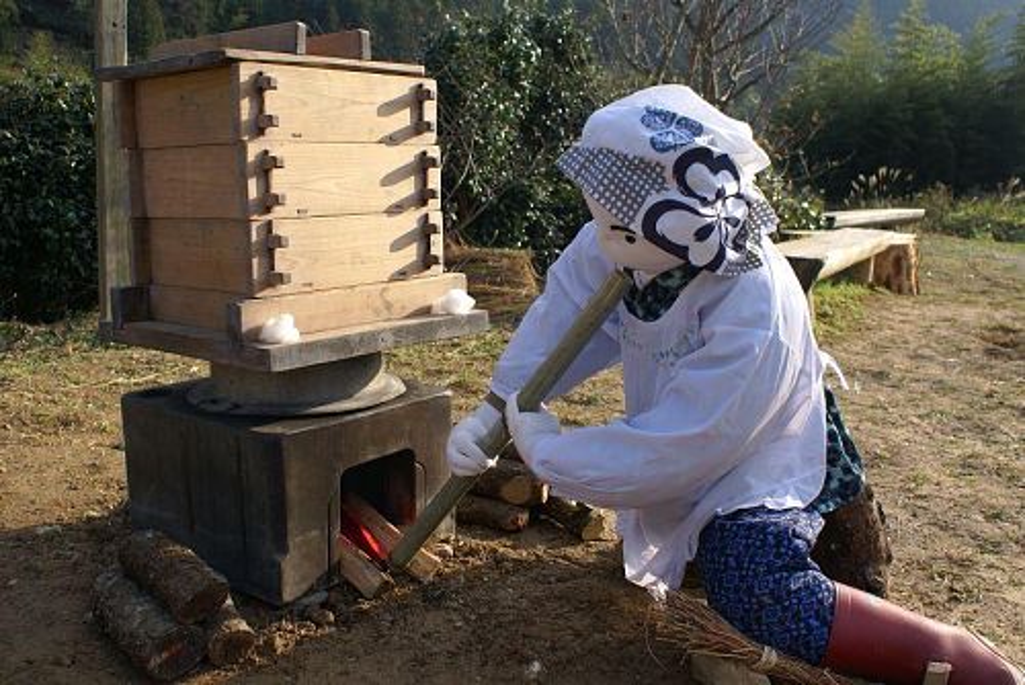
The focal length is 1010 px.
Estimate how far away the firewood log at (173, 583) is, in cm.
261.9
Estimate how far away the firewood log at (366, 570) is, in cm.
289.6
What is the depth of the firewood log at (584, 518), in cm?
337.7
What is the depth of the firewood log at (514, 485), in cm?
340.0
